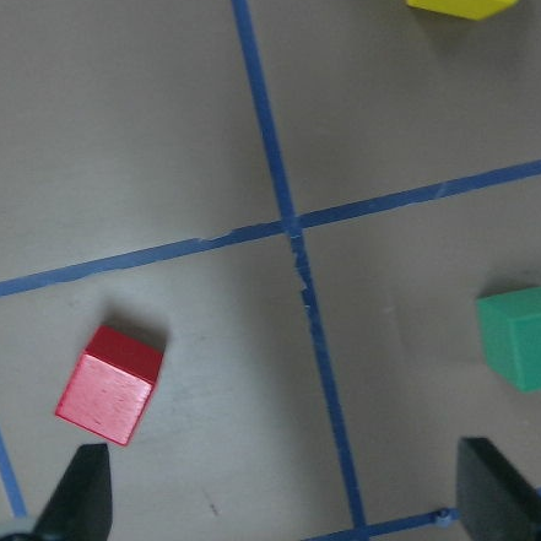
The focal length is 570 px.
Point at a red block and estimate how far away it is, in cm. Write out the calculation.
Position in the image: (111, 387)
Endpoints: (90, 431), (133, 339)
Apparent size = √((133 − 90)² + (431 − 339)²) = 102 px
True size ≈ 6.5 cm
Depth = focal length × true size ÷ apparent size = 570 × 6.5 ÷ 102 = 36.3 cm
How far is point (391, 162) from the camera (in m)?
0.383
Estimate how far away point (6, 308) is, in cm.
38.9
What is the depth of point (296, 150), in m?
0.379
